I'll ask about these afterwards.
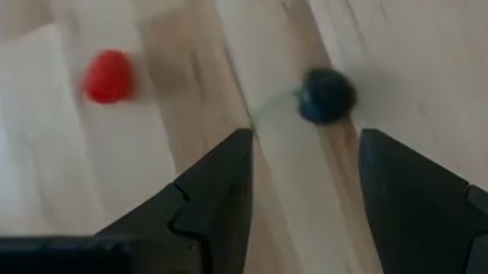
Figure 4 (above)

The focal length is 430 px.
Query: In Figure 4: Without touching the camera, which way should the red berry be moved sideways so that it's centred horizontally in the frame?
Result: Right.
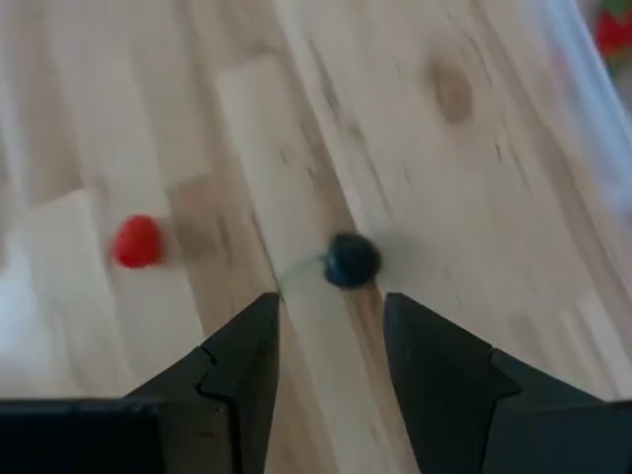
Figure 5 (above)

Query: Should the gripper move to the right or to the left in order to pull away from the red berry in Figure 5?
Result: Right.
